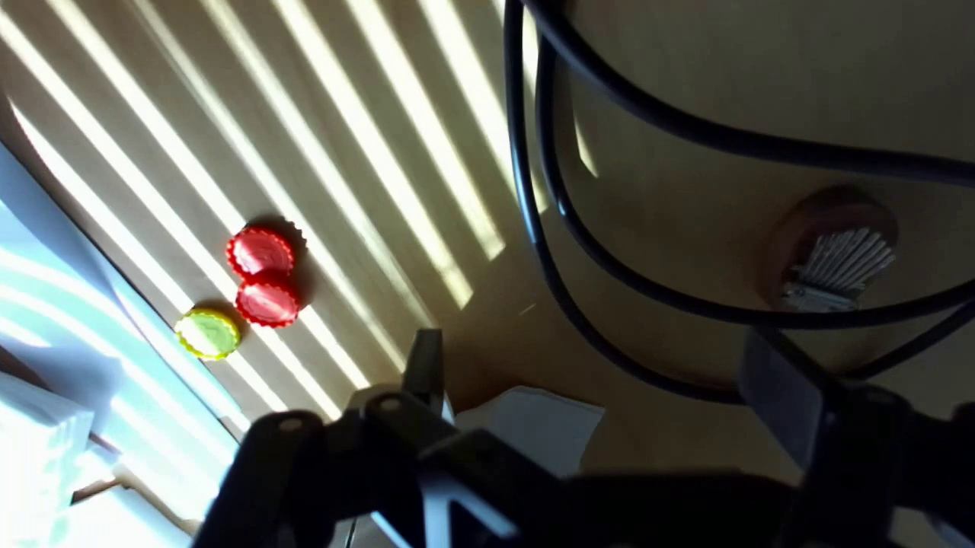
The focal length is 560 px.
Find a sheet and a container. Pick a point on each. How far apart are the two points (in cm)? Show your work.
Sheet: pixel (46, 243), depth ≈ 26.1 cm
Container: pixel (815, 209), depth ≈ 26.2 cm
Difference across the image ≈ 36.0 cm
Depth difference = 26.2 − 26.1 = 0.1 cm
Total distance = √(difference across the image² + depth difference²) = √(36.0² + 0.1²) = 36.0 cm
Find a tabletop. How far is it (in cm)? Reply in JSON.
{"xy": [685, 221], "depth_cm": 27.6}
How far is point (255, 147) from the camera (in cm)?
25.2
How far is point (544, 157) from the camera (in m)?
0.251
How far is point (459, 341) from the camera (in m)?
0.310
